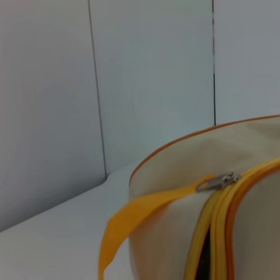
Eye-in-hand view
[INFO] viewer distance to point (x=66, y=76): 18.1 inches.
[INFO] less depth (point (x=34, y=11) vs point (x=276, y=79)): Point (x=34, y=11).
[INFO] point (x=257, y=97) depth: 29.0 inches.
